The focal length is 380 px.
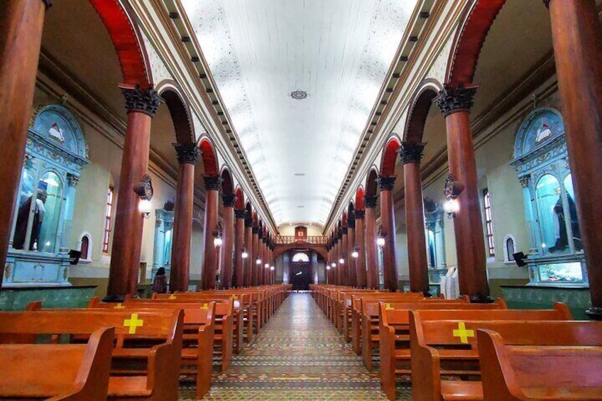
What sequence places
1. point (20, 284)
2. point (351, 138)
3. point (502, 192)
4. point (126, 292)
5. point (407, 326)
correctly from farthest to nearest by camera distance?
1. point (351, 138)
2. point (502, 192)
3. point (20, 284)
4. point (126, 292)
5. point (407, 326)

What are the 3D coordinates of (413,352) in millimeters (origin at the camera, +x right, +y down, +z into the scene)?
(973, 1314, 3248)

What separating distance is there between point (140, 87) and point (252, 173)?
12851 mm

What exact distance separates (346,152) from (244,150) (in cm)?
506

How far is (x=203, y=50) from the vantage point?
10.1m

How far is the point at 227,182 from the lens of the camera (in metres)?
15.2

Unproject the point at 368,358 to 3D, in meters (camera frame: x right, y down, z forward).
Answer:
(0.88, 2.06, 4.92)

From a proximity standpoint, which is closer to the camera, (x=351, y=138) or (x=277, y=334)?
(x=277, y=334)

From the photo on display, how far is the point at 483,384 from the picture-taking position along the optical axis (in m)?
1.97

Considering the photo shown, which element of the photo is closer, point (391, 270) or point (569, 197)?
point (569, 197)

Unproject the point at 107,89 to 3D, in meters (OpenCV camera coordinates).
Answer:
(-5.13, -2.96, 9.96)

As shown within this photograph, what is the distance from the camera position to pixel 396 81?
34.1 feet

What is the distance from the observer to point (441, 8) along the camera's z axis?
291 inches

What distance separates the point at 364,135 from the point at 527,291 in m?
7.46

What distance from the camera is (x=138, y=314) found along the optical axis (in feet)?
11.1

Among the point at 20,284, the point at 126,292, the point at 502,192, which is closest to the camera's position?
the point at 126,292

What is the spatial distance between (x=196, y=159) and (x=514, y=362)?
9.30 metres

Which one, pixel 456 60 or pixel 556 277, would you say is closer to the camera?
pixel 456 60

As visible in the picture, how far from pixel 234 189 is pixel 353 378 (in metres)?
12.3

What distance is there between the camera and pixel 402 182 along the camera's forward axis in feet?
61.3

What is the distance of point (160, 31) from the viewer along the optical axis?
7656 mm

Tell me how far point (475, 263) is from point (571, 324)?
11.3 feet

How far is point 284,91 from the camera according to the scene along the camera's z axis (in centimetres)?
1300
